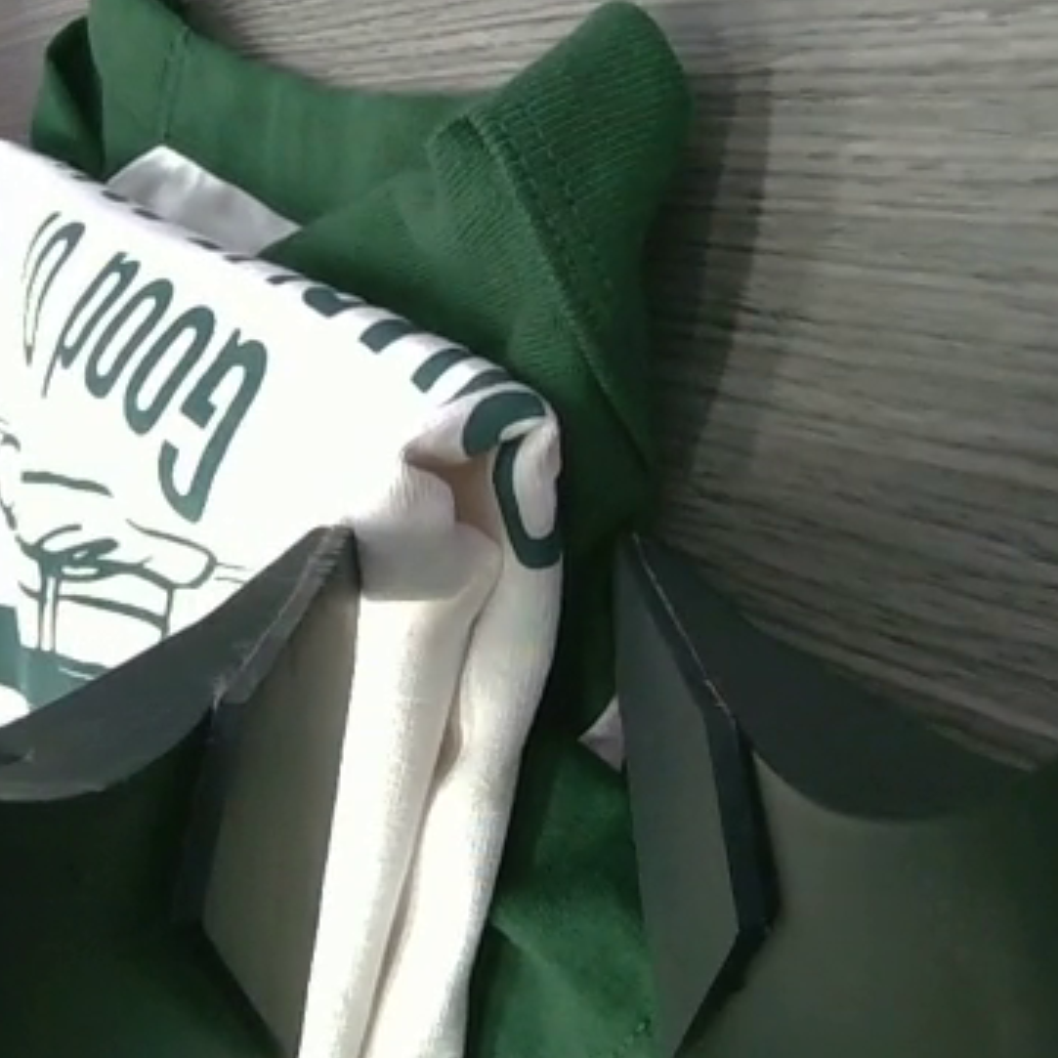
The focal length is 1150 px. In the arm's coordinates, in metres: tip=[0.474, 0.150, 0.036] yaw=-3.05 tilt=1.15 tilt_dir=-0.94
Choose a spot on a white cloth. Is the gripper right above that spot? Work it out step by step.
White cloth: at (115, 411)
Spot straight below the gripper: (478, 562)
Gap right in the picture ≈ -0.066 m
Gap up in the picture ≈ 0.020 m
Picture right, in the arm's axes = (cos(yaw), sin(yaw)) = (cos(-3.05), sin(-3.05)) = (-0.996, -0.091)
Picture up, in the arm's axes = (-sin(yaw), cos(yaw)) = (0.091, -0.996)
Move = gap right * picture right + gap up * picture up = -0.066 * (-0.996, -0.091) + 0.020 * (0.091, -0.996) = (0.068, -0.014) m
Target = tip + move = (0.474, 0.150) + (0.068, -0.014) = (0.542, 0.136) m
Distance to move = sqrt(0.068^2 + (-0.014)^2) = 0.069 m
Lined up (within 0.02 m)? 0.069 >= 0.02, so no
